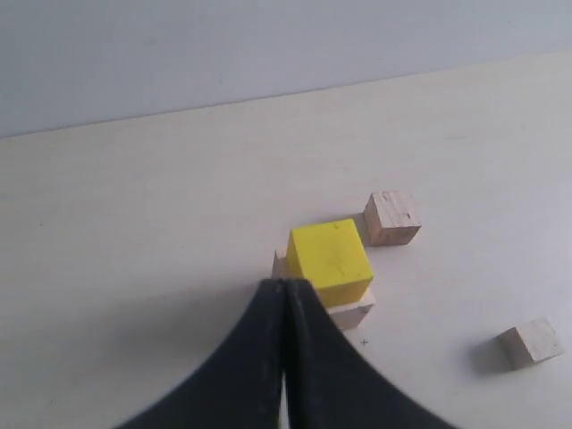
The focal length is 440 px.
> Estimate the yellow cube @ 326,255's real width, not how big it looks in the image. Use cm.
That'd be about 7.3 centimetres.
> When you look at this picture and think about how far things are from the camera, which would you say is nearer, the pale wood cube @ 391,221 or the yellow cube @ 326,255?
The yellow cube is in front.
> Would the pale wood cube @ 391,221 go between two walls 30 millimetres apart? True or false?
false
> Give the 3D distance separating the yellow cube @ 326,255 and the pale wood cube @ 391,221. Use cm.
Roughly 16.2 centimetres.
